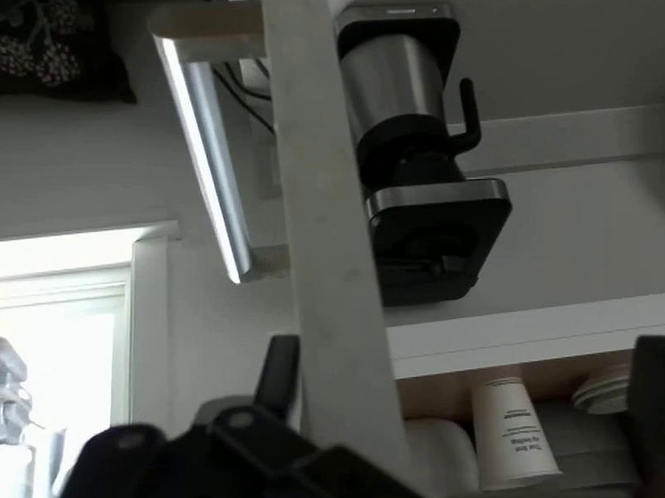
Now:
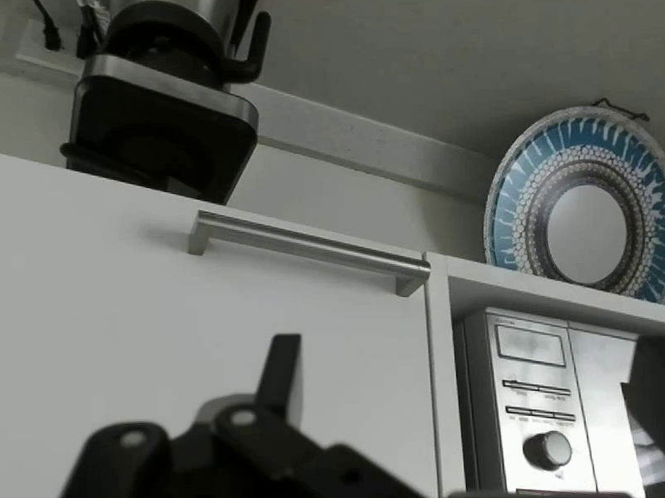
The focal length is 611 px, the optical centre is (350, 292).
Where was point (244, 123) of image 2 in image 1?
[498, 199]
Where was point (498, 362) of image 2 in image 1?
out of view
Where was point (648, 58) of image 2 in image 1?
out of view
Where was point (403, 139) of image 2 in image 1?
[602, 119]
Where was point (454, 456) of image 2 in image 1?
out of view
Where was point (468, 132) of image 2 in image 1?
out of view
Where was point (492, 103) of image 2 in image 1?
out of view
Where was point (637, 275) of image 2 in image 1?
out of view
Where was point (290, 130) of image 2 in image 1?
[497, 154]
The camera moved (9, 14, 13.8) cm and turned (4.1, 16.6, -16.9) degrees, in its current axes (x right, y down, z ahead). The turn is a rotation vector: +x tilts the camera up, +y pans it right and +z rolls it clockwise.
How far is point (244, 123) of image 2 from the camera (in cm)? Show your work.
Same point in image 1: (498, 199)
Lens distortion: small
Corrected for the turn = (498, 199) rotated by (-4.1, -16.6, 16.9) degrees = (334, 265)
Parallax in y = 265 - 123 = 142 px
Pixels from centre = 265 - 292 = -27 px
Depth = (focal length * move down - pixels from centre * move ahead) / parallax = (611 * 14 - (-27) * 13.8) / 142 = (8554 - (-372.6)) / 142 = 8926.6 / 142 = 62.9 cm
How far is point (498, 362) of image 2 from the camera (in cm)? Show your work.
Same point in image 1: out of view, so can't triangulate
Estimated depth ≈ 51.9 cm
